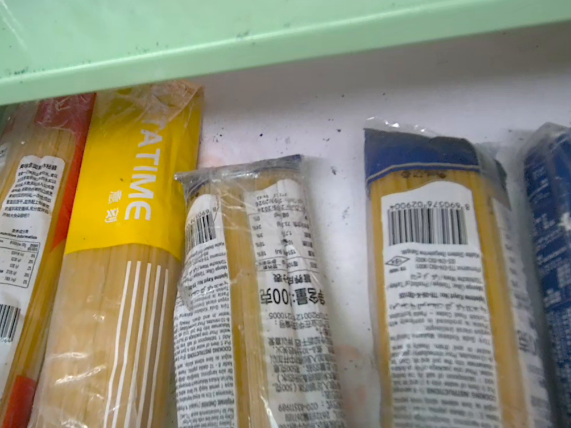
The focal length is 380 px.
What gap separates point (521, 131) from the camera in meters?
0.26

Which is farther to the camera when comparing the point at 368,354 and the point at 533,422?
the point at 368,354

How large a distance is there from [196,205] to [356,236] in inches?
3.68

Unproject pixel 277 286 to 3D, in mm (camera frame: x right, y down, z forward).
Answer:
(-5, 34, 188)

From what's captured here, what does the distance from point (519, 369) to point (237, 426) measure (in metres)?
0.11

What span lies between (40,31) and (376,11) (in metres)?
0.13

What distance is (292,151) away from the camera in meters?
0.27

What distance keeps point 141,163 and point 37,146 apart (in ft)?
0.29

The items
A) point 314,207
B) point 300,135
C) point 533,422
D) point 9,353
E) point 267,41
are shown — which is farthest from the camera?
point 300,135

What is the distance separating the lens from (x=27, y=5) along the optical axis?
0.16 meters

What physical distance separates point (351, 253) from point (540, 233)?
8.3 centimetres

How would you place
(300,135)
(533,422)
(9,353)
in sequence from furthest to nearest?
(300,135), (9,353), (533,422)

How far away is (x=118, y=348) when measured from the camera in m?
0.17

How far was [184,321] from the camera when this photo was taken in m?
0.18

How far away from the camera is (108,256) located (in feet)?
0.66

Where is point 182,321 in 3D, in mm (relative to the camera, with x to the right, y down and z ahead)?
(-52, 51, 182)

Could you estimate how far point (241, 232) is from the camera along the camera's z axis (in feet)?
0.67

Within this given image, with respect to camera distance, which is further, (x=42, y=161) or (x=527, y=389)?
(x=42, y=161)

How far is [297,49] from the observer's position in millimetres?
132

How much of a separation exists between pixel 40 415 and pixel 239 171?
0.525 ft

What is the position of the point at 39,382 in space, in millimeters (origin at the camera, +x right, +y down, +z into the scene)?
(-128, 82, 171)

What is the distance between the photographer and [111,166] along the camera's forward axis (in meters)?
0.24

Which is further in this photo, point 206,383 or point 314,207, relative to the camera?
point 314,207
